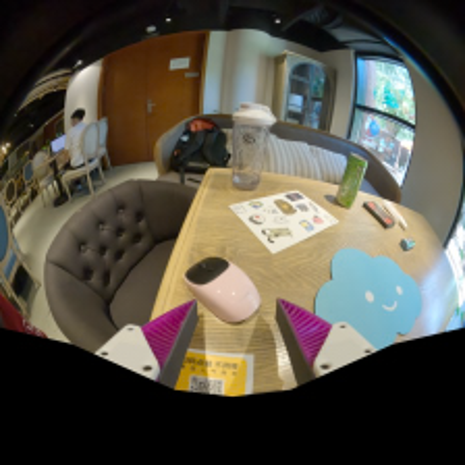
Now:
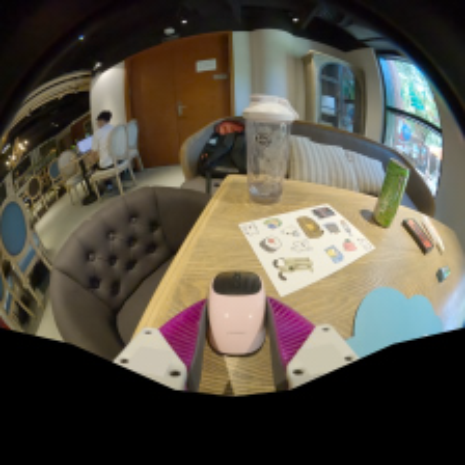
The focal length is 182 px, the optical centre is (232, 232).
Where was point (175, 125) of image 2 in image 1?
[143, 123]
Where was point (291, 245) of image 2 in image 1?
[273, 220]
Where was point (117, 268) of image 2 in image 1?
[107, 259]
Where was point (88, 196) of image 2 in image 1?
[59, 197]
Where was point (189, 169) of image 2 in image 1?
[163, 165]
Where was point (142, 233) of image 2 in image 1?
[128, 224]
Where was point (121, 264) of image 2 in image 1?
[110, 254]
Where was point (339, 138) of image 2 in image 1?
[306, 135]
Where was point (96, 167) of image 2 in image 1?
[67, 166]
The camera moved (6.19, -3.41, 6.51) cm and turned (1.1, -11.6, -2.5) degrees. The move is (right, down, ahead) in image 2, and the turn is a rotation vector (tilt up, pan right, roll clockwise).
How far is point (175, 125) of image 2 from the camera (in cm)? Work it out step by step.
In image 1: (143, 123)
Lens distortion: too large to triangulate
Depth by eye ≈ 253.7 cm
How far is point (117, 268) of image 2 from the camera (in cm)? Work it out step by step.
In image 1: (107, 259)
Lens distortion: too large to triangulate
Depth by eye ≈ 47.8 cm
